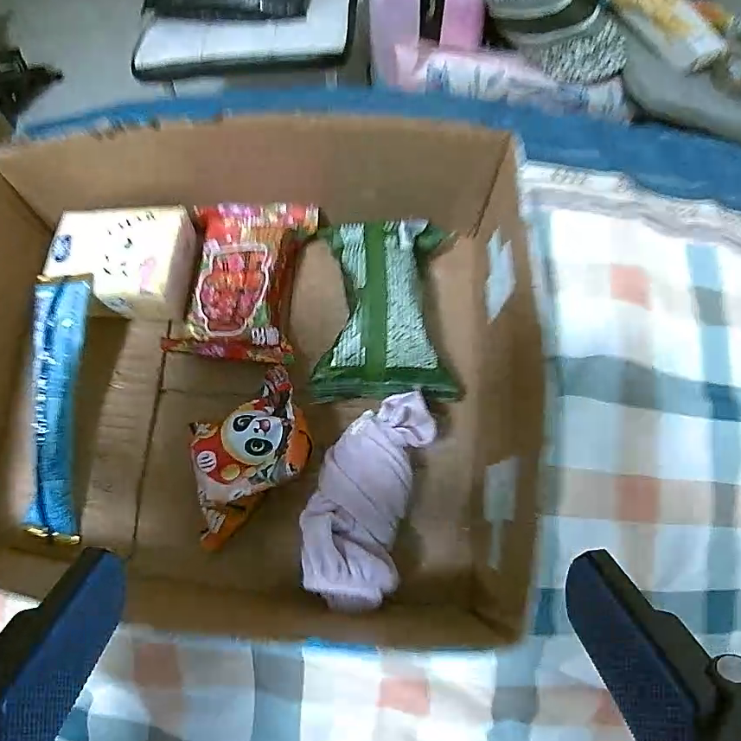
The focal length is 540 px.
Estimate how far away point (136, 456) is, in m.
0.316
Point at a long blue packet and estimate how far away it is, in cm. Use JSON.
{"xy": [54, 402], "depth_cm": 28.6}
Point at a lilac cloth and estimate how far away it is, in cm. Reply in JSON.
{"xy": [361, 506], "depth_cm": 25.8}
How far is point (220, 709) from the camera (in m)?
0.270
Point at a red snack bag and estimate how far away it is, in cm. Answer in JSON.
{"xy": [245, 290], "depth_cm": 31.3}
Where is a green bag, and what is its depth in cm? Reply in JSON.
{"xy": [387, 316], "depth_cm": 27.8}
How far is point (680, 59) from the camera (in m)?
0.716
